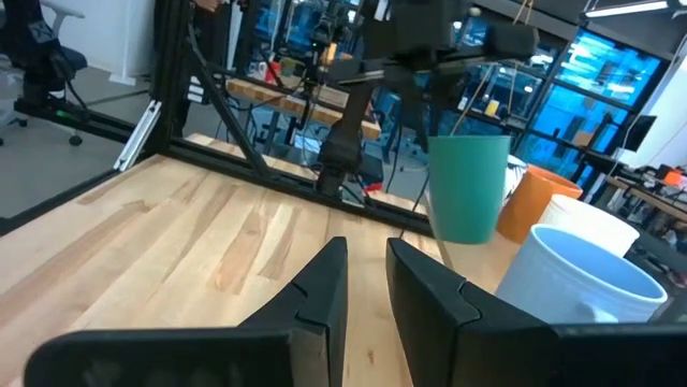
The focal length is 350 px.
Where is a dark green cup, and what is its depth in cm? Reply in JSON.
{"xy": [468, 157], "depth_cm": 31.0}
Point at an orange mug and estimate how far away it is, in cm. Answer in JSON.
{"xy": [542, 183], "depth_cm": 44.9}
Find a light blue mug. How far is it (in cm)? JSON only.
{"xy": [575, 285], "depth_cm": 21.2}
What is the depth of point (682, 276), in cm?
283.4
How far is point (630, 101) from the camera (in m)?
4.53
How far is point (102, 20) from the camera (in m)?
3.45
